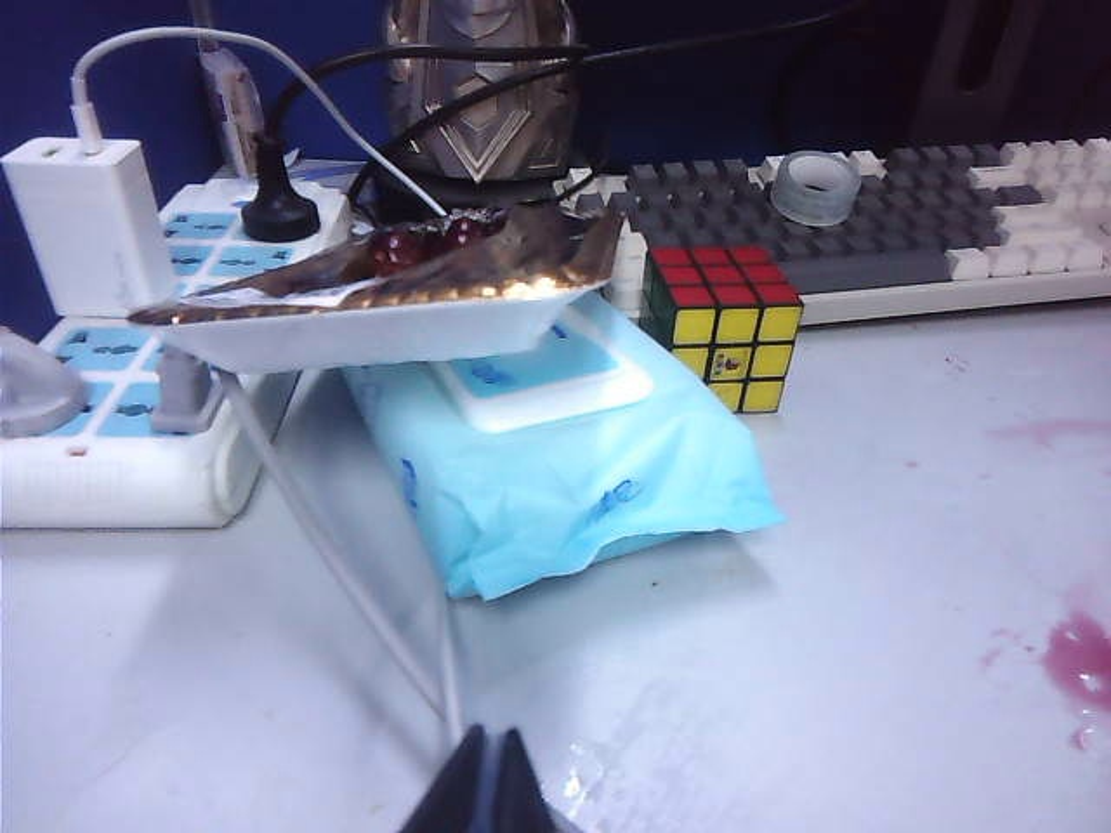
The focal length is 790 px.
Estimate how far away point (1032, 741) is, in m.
0.230
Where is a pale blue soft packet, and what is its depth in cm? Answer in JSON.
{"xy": [518, 507], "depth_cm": 23.7}
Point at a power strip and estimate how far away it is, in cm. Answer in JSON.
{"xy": [101, 472], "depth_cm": 27.2}
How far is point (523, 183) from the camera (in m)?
0.487
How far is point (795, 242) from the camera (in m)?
0.416
